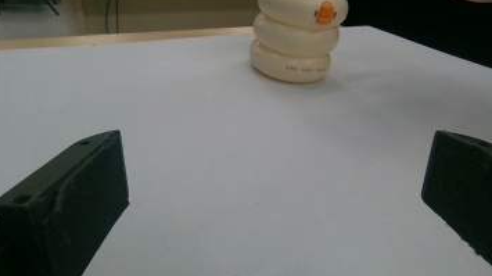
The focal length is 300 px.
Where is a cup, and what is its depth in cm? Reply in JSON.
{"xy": [298, 21], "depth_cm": 31.6}
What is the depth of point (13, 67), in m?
0.300
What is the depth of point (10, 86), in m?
0.268
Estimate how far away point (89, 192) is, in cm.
7.3
